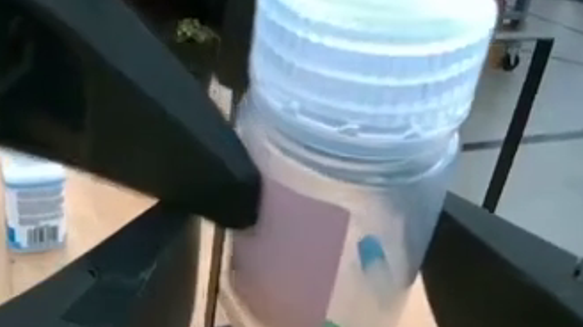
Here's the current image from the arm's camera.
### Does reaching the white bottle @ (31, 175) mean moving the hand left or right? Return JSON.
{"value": "left"}

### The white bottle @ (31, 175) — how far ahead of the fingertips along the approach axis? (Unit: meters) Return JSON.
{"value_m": 0.22}

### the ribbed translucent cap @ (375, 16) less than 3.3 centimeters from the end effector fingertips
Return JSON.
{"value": false}

